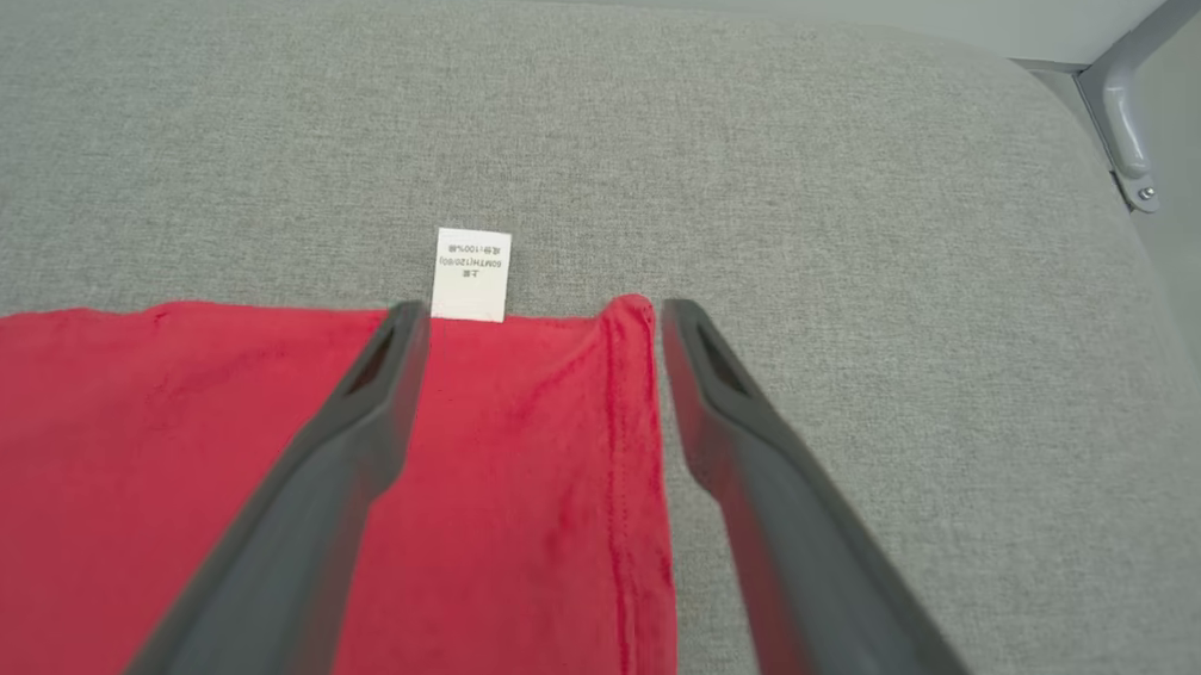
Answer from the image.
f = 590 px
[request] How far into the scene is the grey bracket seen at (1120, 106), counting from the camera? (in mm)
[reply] 671 mm
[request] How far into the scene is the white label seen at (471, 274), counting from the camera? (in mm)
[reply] 211 mm
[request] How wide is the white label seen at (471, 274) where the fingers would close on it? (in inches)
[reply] 1.0 in
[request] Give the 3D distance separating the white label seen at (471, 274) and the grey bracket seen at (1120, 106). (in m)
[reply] 0.887 m
